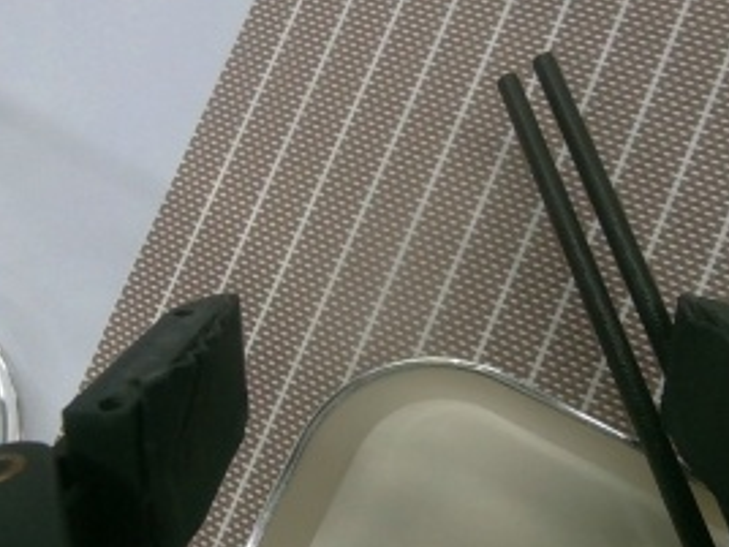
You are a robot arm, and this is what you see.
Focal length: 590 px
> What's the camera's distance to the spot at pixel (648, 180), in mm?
approx. 128 mm
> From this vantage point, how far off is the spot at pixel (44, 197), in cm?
approx. 16.5 cm
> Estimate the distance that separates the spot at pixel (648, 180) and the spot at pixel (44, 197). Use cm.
approx. 15.4 cm
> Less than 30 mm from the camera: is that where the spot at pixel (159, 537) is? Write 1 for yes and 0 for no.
0
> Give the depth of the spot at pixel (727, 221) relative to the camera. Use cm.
approx. 12.3 cm
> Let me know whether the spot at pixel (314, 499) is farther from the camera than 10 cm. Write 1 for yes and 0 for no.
1
